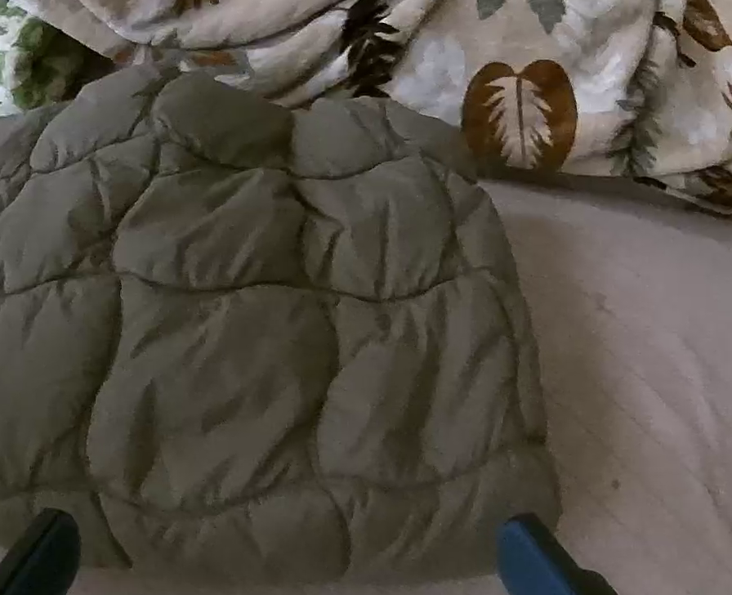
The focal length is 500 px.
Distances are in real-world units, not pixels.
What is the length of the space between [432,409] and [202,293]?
11.5cm

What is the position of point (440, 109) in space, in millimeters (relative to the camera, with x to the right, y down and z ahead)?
(75, -178, 451)

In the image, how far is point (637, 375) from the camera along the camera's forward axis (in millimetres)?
340

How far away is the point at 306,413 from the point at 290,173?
0.548 ft

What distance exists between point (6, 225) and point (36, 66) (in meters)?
0.27

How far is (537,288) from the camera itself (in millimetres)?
393

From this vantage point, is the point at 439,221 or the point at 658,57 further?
the point at 658,57

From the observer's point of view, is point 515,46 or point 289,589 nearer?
point 289,589

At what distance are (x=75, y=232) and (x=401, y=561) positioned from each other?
0.22 metres

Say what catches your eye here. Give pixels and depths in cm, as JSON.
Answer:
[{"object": "jacket", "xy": [187, 354], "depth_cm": 19.7}, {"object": "leaf-print blanket", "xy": [399, 2], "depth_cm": 41.3}]

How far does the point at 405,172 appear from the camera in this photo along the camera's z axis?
0.997 ft

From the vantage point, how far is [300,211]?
274 mm

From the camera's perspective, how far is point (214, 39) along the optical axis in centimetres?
40.9

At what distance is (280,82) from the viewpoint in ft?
1.40

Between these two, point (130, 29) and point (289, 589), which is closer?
point (289, 589)

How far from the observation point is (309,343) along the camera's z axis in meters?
0.22

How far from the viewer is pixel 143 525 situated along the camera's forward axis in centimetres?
17.4

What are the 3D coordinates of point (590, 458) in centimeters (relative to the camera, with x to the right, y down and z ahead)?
(15.0, 9.9, 29.4)
